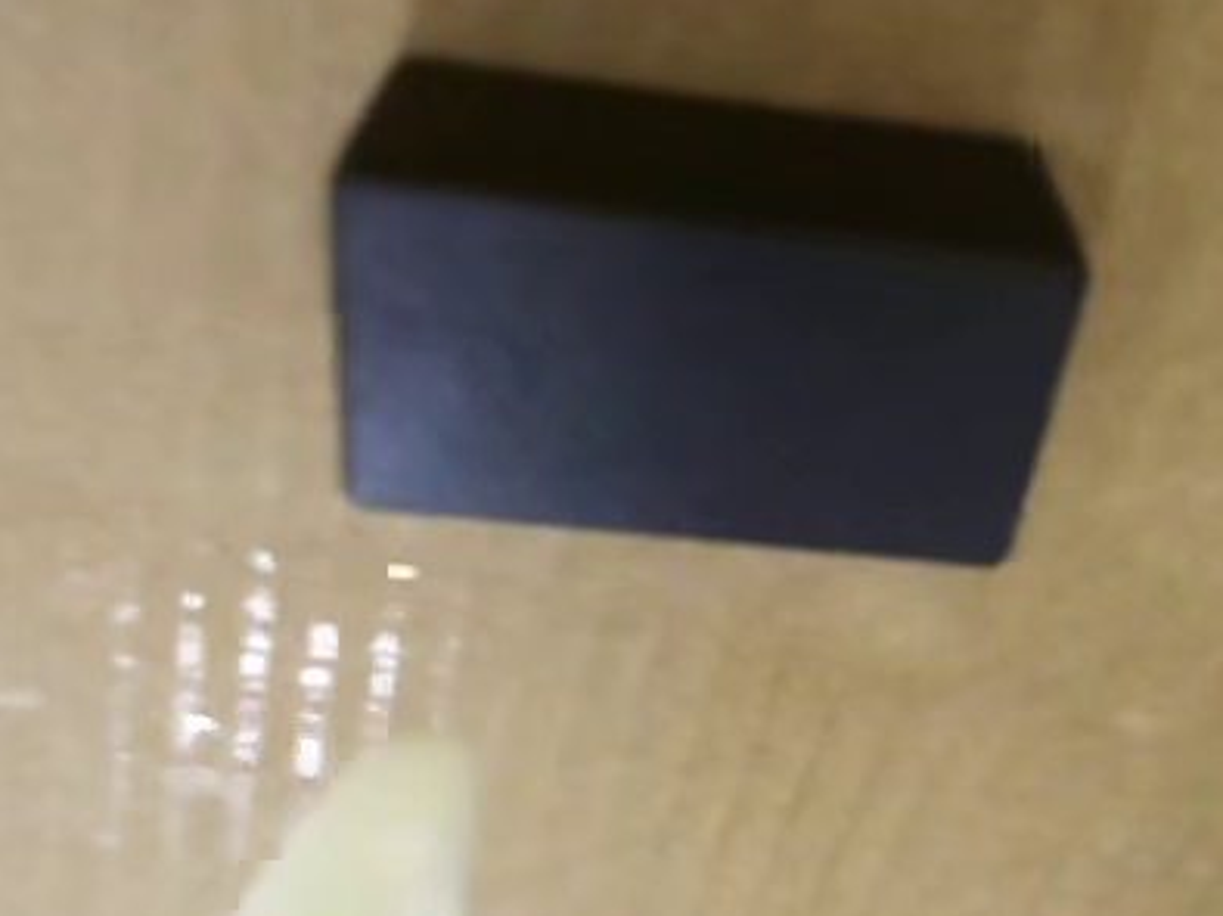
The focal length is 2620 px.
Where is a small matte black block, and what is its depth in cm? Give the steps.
Location: (696, 355)
Opposite edges: (334, 275), (1058, 366)
Size in the image = √((1058 - 334)² + (366 - 275)²) = 730 px
Physical size ≈ 3.4 cm
Distance from the camera = focal length × physical size / size in the image = 2620 × 3.4 / 730 = 12.2 cm
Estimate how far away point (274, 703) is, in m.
0.162
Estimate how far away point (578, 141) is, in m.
0.126
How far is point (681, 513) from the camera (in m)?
0.131
